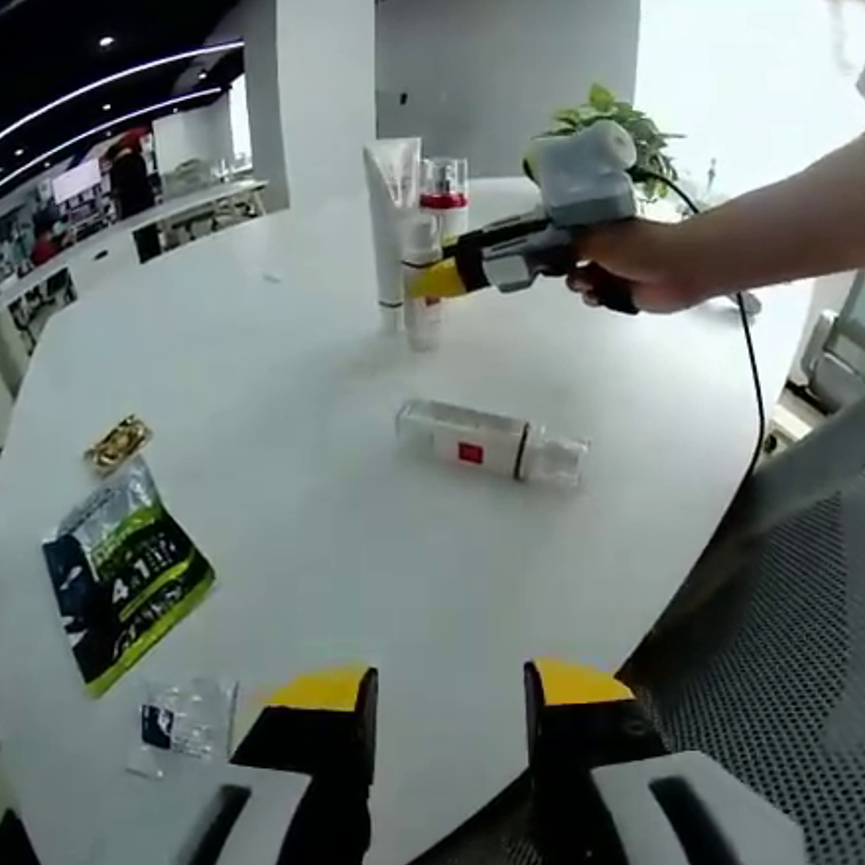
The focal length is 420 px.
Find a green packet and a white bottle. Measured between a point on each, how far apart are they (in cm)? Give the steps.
Green packet: at (131, 574), depth: about 20.1 cm
White bottle: at (507, 446), depth: about 24.8 cm
Offset across the image: about 24.7 cm
Depth offset = 24.8 - 20.1 = 4.7 cm
Distance = sqrt(offset across the image^2 + depth offset^2) = sqrt(24.7^2 + 4.7^2) = 25.1 cm
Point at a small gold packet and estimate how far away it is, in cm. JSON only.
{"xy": [125, 440], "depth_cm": 28.4}
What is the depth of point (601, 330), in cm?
39.8
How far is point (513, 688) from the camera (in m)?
0.171
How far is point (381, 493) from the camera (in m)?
0.249
